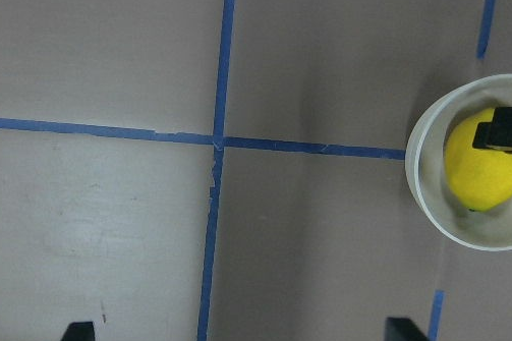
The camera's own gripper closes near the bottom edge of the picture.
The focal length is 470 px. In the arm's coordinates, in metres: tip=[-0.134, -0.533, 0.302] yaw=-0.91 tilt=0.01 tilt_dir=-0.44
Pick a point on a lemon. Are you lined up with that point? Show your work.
Lemon: at (484, 177)
Going straight down, the gripper lands at: (212, 184)
Error right in the image ≈ 0.232 m
Error up in the image ≈ 0.011 m
Image right, in the arm's axes = (cos(yaw), sin(yaw)) = (cos(-0.91), sin(-0.91)) = (0.614, -0.790)
Image up, in the arm's axes = (-sin(yaw), cos(yaw)) = (0.790, 0.614)
Move = error right × image right + error up × image up = 0.232 × (0.614, -0.790) + 0.011 × (0.790, 0.614) = (0.151, -0.177) m
Target = tip + move = (-0.134, -0.533) + (0.151, -0.177) = (0.017, -0.710) m
Length of the move = √(0.151² + (-0.177)²) = 0.233 m
Lined up (within 0.02 m)? 0.233 ≥ 0.02, so no
